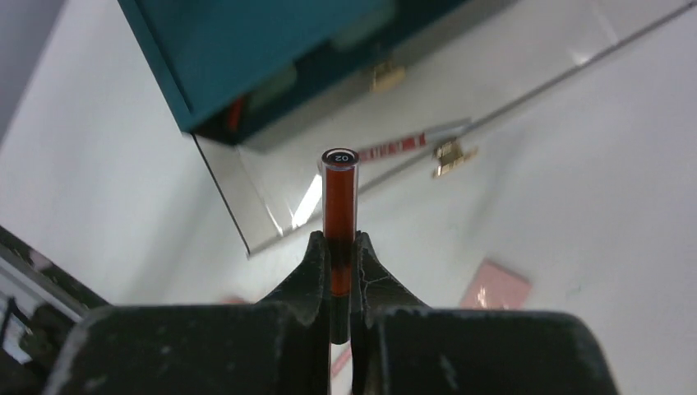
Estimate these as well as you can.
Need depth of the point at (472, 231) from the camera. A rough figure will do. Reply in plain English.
The picture puts the point at (472, 231) at a depth of 38 cm.
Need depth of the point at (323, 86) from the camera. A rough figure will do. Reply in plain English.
The picture puts the point at (323, 86) at a depth of 32 cm.
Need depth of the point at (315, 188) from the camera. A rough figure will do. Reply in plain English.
The picture puts the point at (315, 188) at a depth of 41 cm.
